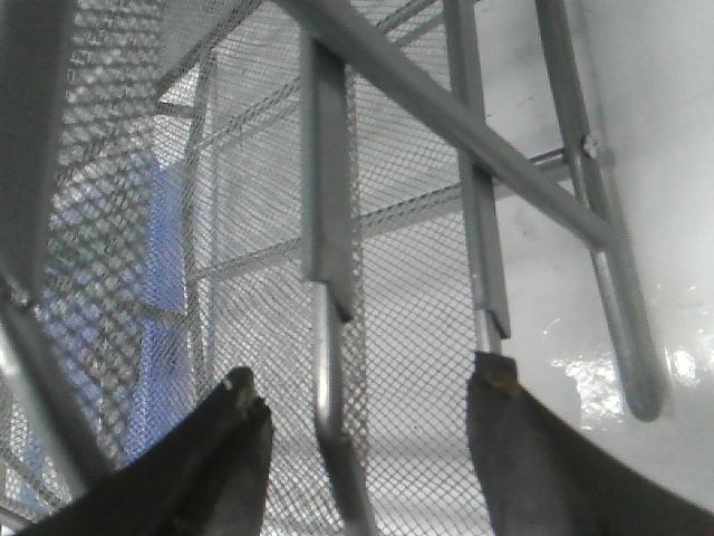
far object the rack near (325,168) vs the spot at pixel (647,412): spot at pixel (647,412)
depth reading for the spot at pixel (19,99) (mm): 74
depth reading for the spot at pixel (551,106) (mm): 222
